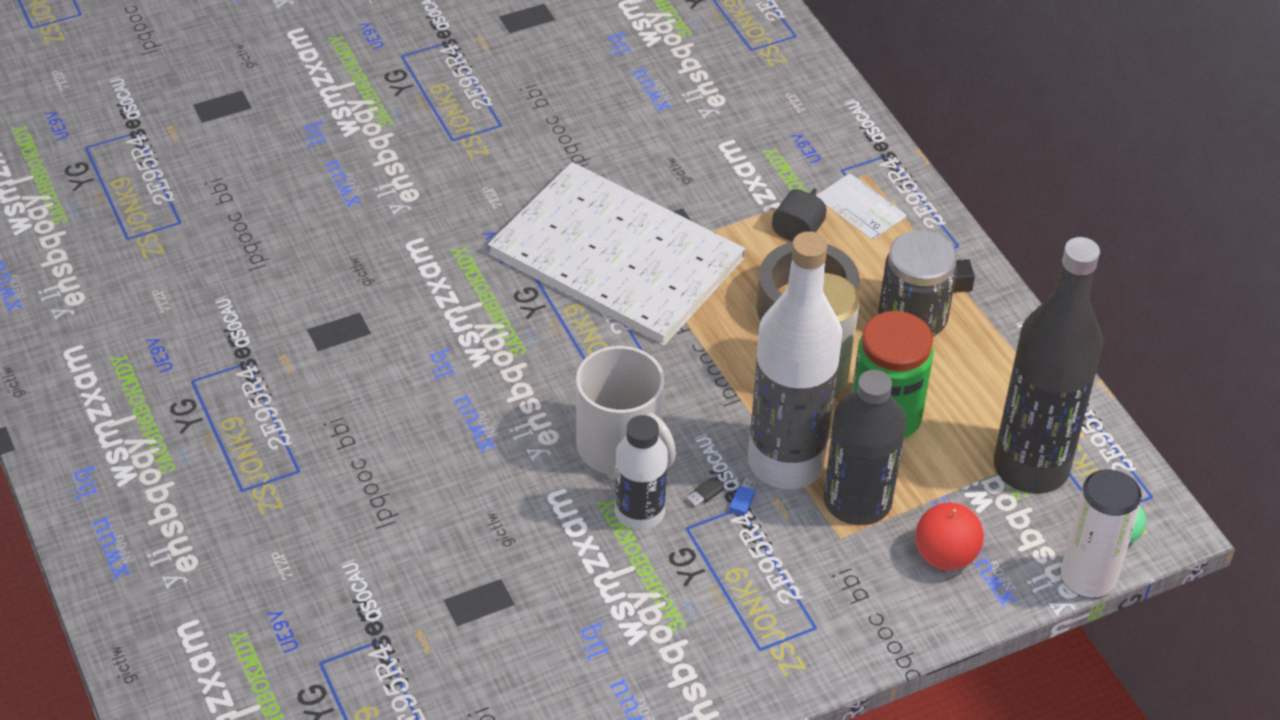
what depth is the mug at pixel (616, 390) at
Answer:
229 centimeters, roughly.
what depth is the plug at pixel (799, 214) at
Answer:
244 centimeters, roughly.
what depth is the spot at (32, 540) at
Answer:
219 centimeters, roughly.
